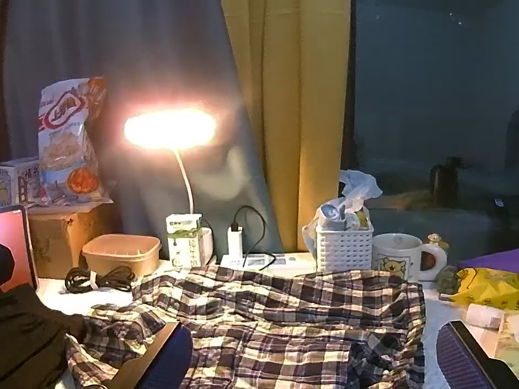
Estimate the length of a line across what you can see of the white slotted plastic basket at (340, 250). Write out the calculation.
Physical size ≈ 9.6 cm
Edge pixels: (316, 249), (372, 249)
Size in the image = 372 - 316 = 56 px
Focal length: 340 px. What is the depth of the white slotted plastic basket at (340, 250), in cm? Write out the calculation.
Depth = focal length × physical size / size in the image = 340 × 9.6 / 56 = 58.3 cm
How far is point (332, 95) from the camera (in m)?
0.541
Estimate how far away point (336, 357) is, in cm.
33.5
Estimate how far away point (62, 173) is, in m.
0.610
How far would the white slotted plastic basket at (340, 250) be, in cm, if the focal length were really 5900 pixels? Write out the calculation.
Depth = focal length × physical size / size in the image = 5900 × 9.6 / 56 = 1011.4 cm
